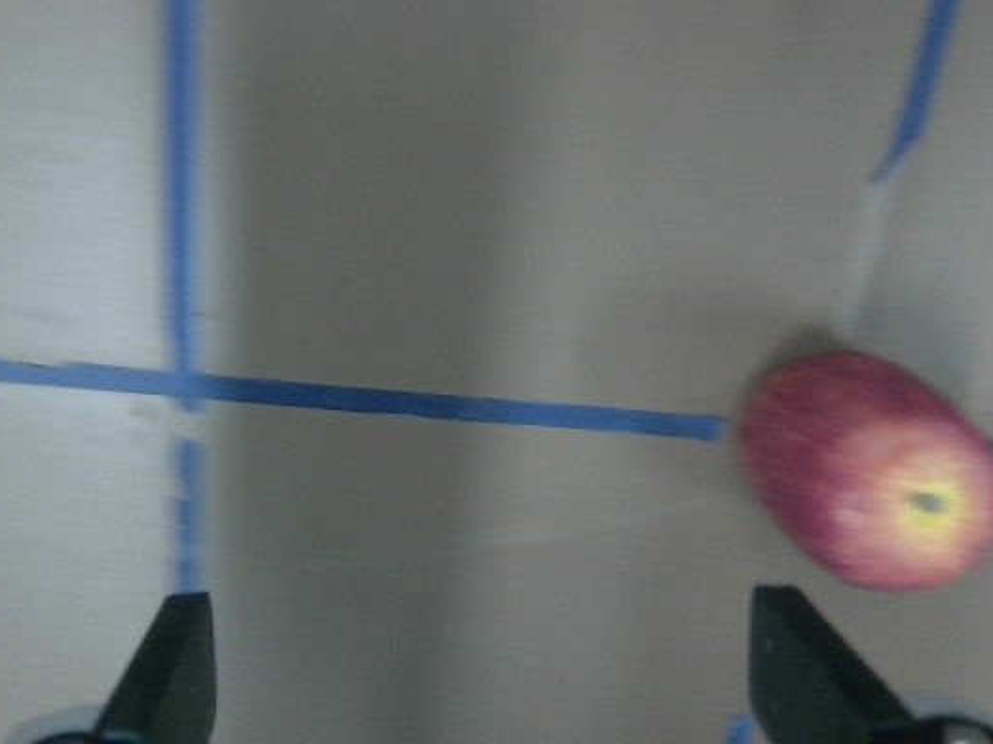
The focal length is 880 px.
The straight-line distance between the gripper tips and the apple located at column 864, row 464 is 18.1 centimeters.
